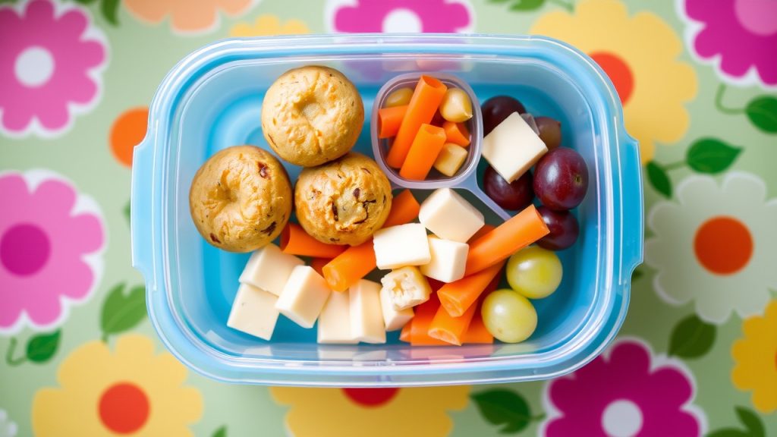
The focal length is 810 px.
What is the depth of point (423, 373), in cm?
32.3
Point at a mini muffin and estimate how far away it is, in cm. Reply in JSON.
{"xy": [240, 198], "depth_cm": 31.8}
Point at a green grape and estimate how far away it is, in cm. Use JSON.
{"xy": [535, 272], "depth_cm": 33.0}
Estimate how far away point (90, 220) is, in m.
0.36
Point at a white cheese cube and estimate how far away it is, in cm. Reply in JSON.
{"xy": [513, 148], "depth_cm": 33.1}
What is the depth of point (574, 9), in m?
0.35
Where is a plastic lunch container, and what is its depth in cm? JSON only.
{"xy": [376, 61], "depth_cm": 33.5}
